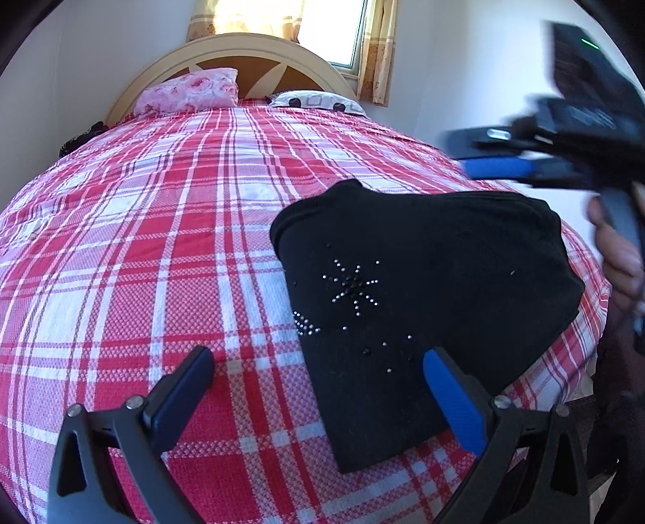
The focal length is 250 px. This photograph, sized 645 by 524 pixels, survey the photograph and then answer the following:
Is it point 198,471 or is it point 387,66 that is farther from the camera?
point 387,66

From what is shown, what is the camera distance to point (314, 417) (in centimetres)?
9.5

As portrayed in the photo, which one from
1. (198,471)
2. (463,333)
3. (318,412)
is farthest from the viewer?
(463,333)

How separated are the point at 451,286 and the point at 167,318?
16.3cm

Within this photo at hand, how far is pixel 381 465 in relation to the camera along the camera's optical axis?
8.0cm

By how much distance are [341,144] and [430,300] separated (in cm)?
47.8

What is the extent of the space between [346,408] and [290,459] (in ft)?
0.108

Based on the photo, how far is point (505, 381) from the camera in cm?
10.1

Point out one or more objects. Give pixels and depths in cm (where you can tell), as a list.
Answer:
- bright window [333, 29]
- bed [131, 259]: 14.7 cm
- curved wooden headboard [242, 49]
- rhinestone starburst [353, 286]: 13.2 cm

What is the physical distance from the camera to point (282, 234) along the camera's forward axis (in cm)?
16.6

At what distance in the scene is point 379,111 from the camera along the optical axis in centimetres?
175.3

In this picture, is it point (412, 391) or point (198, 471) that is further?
point (412, 391)

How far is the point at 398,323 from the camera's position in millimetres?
120

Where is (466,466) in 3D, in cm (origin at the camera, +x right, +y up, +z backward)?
(7.2, -9.9, -7.7)

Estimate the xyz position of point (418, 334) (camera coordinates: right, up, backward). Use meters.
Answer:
(0.049, -0.036, -0.116)

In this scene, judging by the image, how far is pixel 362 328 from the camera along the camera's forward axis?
4.68 inches

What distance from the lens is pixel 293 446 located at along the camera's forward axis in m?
0.082

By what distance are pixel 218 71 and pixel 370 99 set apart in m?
1.174
